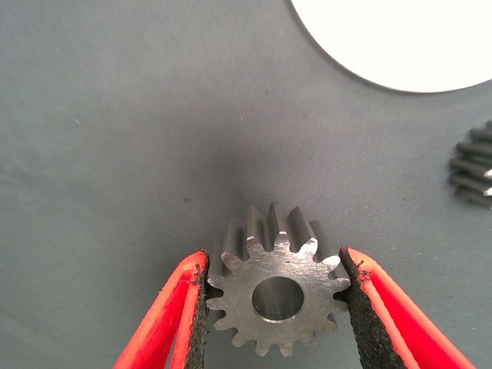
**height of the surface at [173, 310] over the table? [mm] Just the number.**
78

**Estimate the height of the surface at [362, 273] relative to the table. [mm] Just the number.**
71

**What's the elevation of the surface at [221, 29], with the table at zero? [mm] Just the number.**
0

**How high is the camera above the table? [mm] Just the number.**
140

